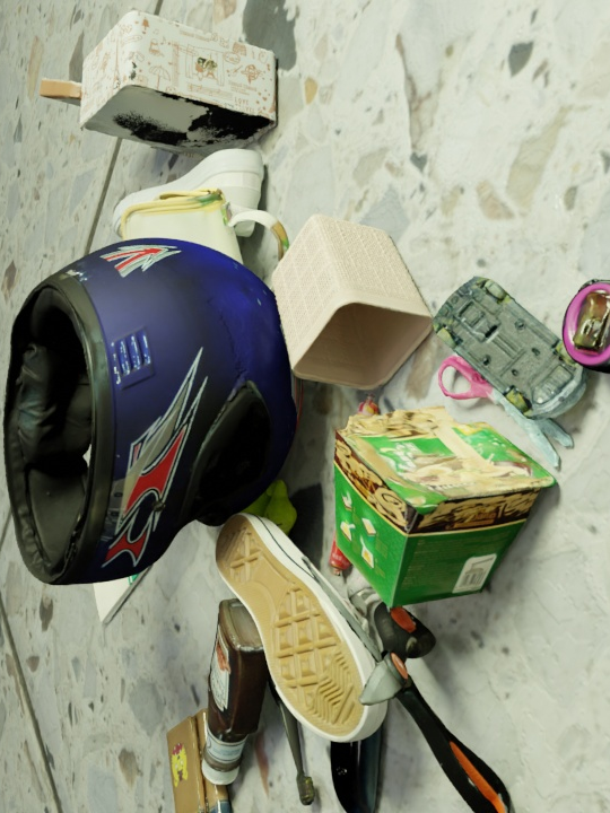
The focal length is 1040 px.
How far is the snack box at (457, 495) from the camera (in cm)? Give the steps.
Endpoints: (333, 481), (555, 481)
Physical size ≈ 15.5 cm
Size in the image = 555 − 333 = 222 px
Distance from the camera = focal length × physical size ÷ size in the image = 1040 × 15.5 ÷ 222 = 72.6 cm
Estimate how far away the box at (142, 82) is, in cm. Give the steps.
Endpoints: (45, 79), (261, 135)
Physical size ≈ 24.2 cm
Size in the image = √((261 − 45)² + (135 − 79)²) = 223 px
Distance from the camera = focal length × physical size ÷ size in the image = 1040 × 24.2 ÷ 223 = 112.9 cm
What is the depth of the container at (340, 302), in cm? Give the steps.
Endpoints: (350, 221), (350, 388)
Physical size ≈ 13.5 cm
Size in the image = 388 − 221 = 167 px
Distance from the camera = focal length × physical size ÷ size in the image = 1040 × 13.5 ÷ 167 = 84.1 cm
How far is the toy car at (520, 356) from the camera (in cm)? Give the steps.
Endpoints: (451, 294), (577, 403)
Physical size ≈ 11.2 cm
Size in the image = √((577 − 451)² + (403 − 294)²) = 167 px
Distance from the camera = focal length × physical size ÷ size in the image = 1040 × 11.2 ÷ 167 = 69.7 cm
